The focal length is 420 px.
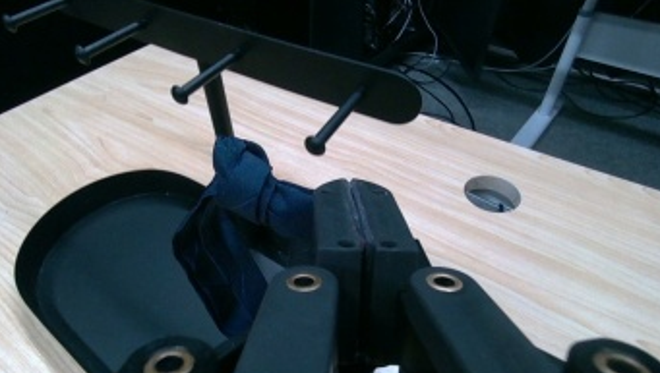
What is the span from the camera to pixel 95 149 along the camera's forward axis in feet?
1.48

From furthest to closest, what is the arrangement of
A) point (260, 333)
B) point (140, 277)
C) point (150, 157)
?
point (150, 157) → point (140, 277) → point (260, 333)

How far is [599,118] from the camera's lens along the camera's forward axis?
1577 mm

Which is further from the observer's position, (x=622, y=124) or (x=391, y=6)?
(x=391, y=6)

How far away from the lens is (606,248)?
0.34 meters

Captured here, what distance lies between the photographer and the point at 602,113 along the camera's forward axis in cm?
160.4

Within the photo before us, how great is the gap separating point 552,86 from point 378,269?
1606mm

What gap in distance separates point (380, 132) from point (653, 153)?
1.40 metres

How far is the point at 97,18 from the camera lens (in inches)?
9.70

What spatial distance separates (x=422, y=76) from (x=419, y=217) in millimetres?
1562

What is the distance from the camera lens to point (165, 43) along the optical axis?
0.23m

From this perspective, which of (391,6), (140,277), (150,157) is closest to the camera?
(140,277)

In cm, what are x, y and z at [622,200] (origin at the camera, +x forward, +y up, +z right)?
(38.0, -1.2, 25.9)

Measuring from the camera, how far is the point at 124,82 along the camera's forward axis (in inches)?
22.01

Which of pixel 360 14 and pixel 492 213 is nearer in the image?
pixel 492 213

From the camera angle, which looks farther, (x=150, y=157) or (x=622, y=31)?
(x=622, y=31)

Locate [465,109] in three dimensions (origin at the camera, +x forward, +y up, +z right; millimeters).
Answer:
(1627, 293, 514)

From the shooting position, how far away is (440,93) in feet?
5.65

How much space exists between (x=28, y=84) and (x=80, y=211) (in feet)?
2.91

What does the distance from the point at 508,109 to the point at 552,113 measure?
0.16 m

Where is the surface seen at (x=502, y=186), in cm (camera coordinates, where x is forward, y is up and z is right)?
(40.4, 0.0, 16.3)

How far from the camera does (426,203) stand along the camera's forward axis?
379 millimetres

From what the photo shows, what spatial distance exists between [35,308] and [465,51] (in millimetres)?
1630
